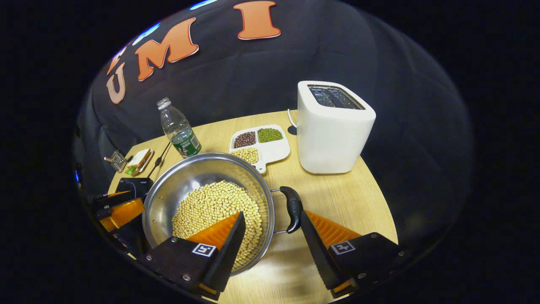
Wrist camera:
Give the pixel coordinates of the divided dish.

(259,145)

